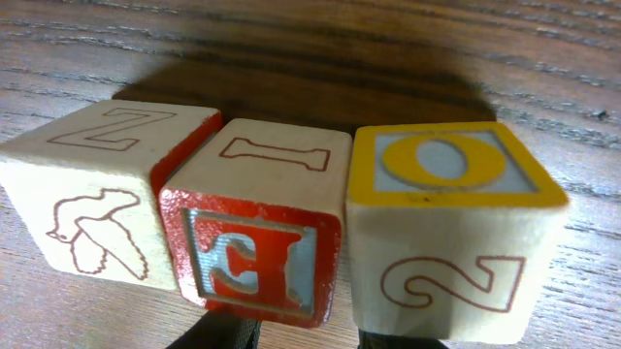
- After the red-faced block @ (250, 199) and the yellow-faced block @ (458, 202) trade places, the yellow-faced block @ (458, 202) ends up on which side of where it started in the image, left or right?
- Left.
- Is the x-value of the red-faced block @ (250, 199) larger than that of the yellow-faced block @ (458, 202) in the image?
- No.
